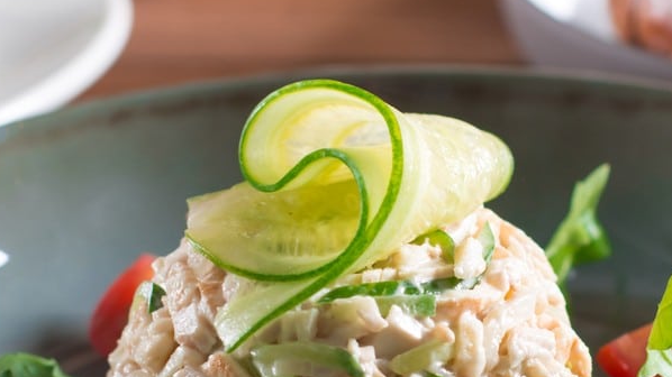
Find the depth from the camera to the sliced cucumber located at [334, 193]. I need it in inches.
roughly 16.9 inches
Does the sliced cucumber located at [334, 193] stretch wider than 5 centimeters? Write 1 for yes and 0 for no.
0
